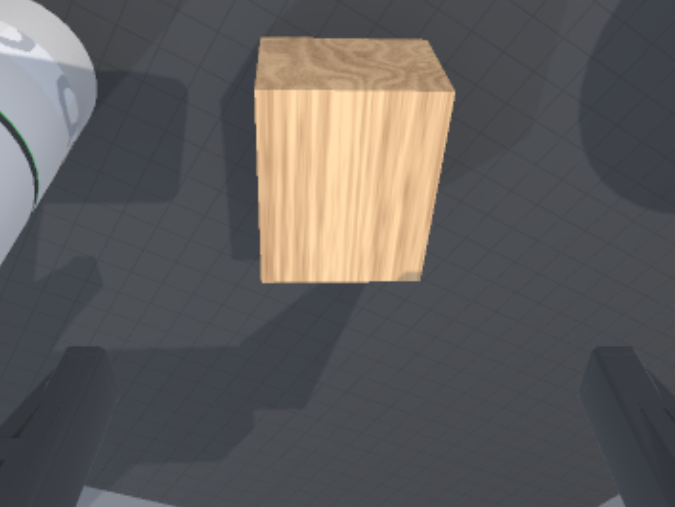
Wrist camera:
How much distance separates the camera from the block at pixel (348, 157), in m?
~0.121 m
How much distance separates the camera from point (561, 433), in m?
~0.261 m
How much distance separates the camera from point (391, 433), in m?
~0.252 m
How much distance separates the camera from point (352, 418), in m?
~0.242 m
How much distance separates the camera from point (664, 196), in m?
~0.173 m
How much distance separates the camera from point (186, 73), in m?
~0.135 m
